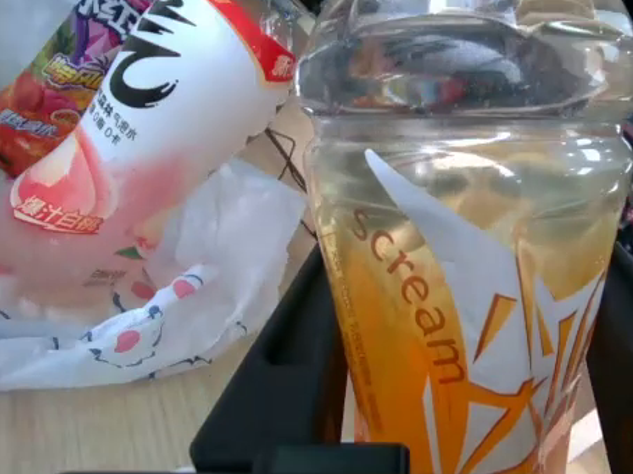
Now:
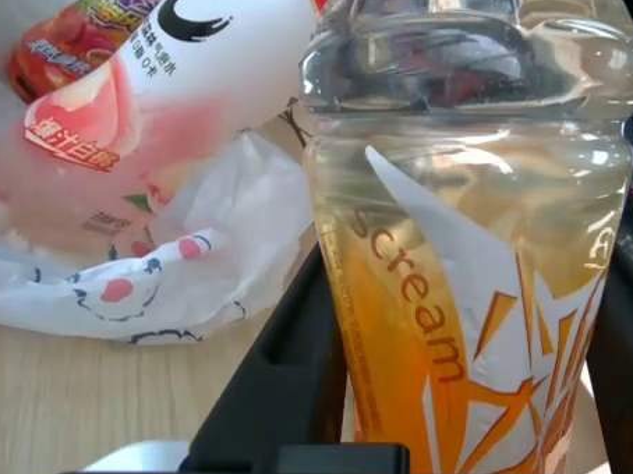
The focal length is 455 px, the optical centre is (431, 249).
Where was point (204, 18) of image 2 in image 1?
[152, 85]
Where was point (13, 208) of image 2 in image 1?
[18, 279]
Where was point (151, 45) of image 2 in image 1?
[109, 115]
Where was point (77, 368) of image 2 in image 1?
[107, 410]
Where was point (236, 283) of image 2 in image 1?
[233, 307]
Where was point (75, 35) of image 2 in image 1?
[36, 101]
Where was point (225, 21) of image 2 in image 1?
[172, 85]
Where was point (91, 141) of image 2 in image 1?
[74, 210]
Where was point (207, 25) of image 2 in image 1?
[156, 91]
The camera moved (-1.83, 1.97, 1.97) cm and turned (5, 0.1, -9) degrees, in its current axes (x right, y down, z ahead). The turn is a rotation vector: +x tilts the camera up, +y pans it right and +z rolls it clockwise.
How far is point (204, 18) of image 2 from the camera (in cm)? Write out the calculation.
Match in image 1: (152, 85)
Lens distortion: small
With the camera's turn undone = (152, 85) rotated by (-5, -0.1, 9) degrees = (185, 88)
Parallax in y = 88 - 18 = 70 px
Pixels from centre = 88 - 249 = -161 px
Depth = (focal length * move down - pixels from centre * move ahead) / parallax = (455 * 1.97 - (-161) * 1.97) / 70 = (896.35 - (-317.17)) / 70 = 1213.52 / 70 = 17.3 cm
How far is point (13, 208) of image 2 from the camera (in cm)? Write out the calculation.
Match in image 1: (18, 279)
Lens distortion: too large to triangulate
Estimated depth ≈ 17.7 cm
